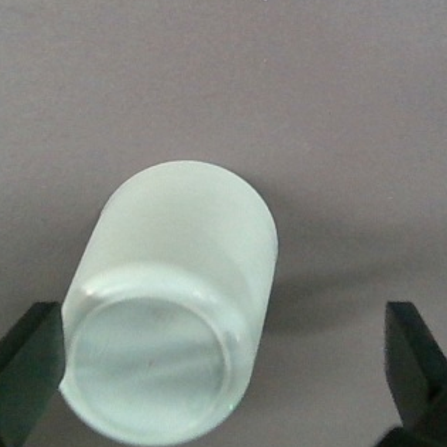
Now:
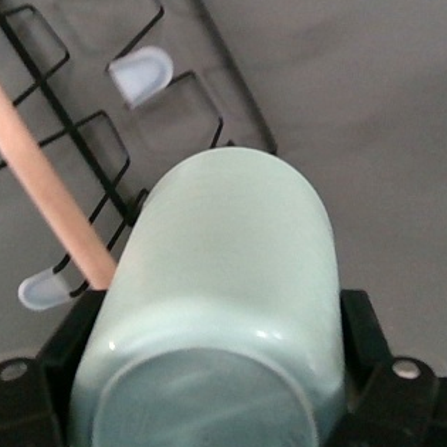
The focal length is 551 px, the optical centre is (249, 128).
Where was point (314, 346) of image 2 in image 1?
moved
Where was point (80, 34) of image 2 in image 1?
out of view
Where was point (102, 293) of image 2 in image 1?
on the gripper
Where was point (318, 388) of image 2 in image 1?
moved
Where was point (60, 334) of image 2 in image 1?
on the gripper
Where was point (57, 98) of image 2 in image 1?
out of view
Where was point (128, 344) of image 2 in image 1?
moved
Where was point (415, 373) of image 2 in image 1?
on the gripper
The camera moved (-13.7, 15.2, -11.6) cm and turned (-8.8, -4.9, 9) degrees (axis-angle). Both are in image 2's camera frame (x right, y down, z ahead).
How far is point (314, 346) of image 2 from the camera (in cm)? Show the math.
In image 1: it moved, so can't triangulate
Estimated depth ≈ 11.0 cm
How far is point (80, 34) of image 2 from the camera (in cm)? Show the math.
In image 1: out of view, so can't triangulate
Estimated depth ≈ 38.6 cm
